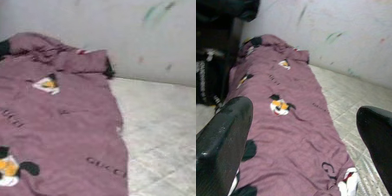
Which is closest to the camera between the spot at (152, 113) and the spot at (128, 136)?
the spot at (128, 136)
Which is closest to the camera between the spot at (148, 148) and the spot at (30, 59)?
the spot at (148, 148)
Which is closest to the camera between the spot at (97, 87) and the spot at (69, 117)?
the spot at (69, 117)
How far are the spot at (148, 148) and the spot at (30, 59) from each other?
58.8 centimeters
